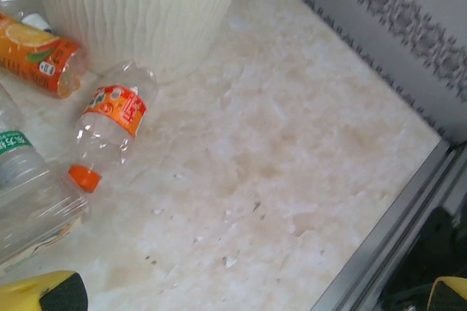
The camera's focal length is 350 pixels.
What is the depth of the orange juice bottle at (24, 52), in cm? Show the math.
True size ≈ 5.3 cm
Edges: (15, 73), (35, 28)
Size in pixels = √((35 - 15)² + (73 - 28)²) = 49 px
Depth = focal length × true size / size in pixels = 350 × 5.3 / 49 = 37.9 cm
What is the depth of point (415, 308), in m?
0.42
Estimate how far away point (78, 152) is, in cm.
34.6
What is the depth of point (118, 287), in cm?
33.4
